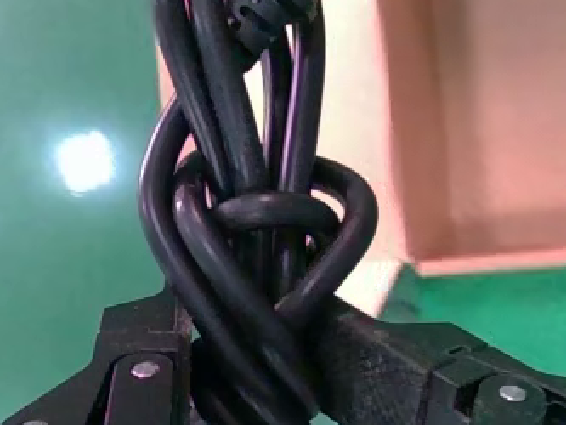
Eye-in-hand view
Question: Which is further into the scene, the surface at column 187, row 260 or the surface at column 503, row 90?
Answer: surface at column 503, row 90

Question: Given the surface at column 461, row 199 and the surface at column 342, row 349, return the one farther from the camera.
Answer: surface at column 461, row 199

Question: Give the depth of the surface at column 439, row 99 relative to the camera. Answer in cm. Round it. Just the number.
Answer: 43

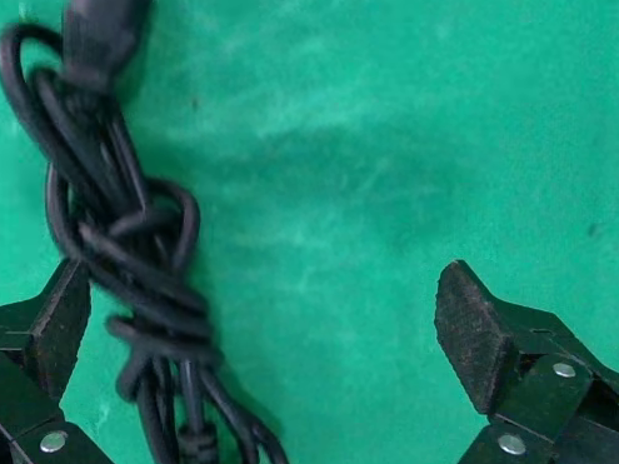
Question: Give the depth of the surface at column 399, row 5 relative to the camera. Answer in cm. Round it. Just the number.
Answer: 16

